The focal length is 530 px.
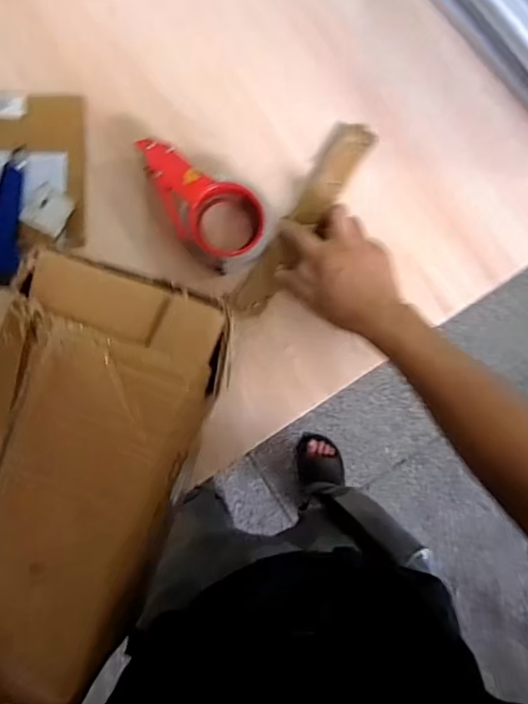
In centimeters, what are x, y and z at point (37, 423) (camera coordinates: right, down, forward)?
(-15.1, 4.8, 35.6)

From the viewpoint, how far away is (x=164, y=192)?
21.91 inches

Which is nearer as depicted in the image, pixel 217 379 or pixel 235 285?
pixel 217 379

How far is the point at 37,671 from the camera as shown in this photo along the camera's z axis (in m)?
0.353

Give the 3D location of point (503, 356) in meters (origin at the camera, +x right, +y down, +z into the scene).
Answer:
(0.642, 0.013, 1.435)

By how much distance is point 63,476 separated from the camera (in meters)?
0.353

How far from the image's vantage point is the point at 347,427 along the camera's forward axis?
4.576 ft

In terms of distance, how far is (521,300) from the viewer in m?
1.412

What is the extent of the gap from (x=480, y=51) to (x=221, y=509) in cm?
97.8

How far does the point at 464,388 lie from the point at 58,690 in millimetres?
366

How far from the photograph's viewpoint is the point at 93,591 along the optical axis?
359 millimetres

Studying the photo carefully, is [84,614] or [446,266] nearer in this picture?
[84,614]

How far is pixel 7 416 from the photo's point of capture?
0.357 meters

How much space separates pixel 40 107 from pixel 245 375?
1.263 ft

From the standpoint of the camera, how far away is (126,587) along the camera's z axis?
38.5 centimetres

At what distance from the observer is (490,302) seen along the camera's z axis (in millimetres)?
1426

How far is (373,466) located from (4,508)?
3.774 feet

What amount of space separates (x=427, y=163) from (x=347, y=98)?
121 mm

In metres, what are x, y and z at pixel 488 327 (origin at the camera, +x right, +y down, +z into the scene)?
(0.599, -0.067, 1.425)

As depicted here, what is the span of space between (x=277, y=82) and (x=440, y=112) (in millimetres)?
196

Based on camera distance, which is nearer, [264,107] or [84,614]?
[84,614]
